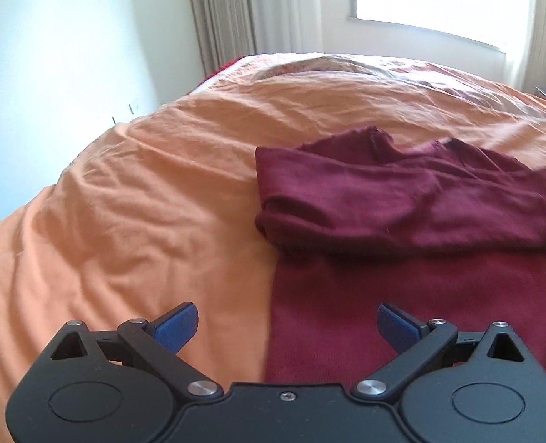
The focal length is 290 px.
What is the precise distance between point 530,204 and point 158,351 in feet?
1.518

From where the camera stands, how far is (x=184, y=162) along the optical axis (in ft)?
1.296

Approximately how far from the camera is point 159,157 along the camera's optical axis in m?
0.401

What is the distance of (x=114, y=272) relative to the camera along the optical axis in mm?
287

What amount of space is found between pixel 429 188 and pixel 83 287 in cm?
42.2

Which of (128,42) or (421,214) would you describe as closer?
(421,214)

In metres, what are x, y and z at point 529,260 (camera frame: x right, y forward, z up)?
(0.302, 0.240, -0.041)

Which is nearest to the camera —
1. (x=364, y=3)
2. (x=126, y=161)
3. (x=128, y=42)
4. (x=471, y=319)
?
(x=471, y=319)

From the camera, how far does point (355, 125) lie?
16.47 inches

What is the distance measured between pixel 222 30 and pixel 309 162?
253.6cm

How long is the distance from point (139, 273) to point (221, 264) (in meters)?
0.092

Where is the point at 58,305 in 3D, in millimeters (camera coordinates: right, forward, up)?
(-238, 244, -87)

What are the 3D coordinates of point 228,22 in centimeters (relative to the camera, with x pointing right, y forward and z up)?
(-41.9, 212.0, 177.9)

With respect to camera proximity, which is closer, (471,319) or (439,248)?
(471,319)

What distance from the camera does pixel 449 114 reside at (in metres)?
0.461

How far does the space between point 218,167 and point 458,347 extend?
1.222 ft

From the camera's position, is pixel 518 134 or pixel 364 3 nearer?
pixel 518 134

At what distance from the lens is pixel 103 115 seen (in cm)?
152.8

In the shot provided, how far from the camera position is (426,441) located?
38 mm

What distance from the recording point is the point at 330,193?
0.314 metres

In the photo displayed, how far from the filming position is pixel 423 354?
0.070 metres

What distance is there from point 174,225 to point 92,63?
171.2cm

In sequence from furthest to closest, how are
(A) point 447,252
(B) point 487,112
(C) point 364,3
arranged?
(C) point 364,3
(B) point 487,112
(A) point 447,252
